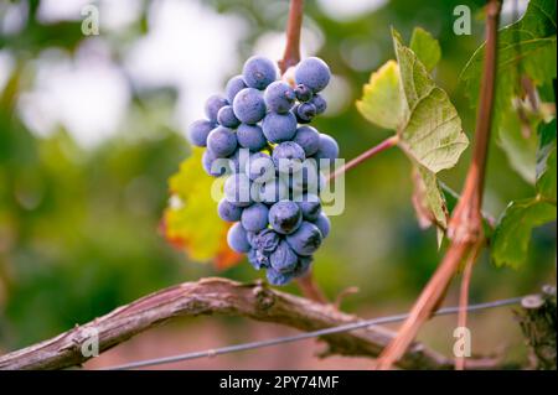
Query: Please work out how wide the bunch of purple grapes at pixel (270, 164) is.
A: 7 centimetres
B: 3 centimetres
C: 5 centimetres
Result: A
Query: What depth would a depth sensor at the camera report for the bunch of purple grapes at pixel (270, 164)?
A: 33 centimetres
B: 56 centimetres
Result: B
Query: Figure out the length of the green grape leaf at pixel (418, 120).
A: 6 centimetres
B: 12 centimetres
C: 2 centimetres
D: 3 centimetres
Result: B
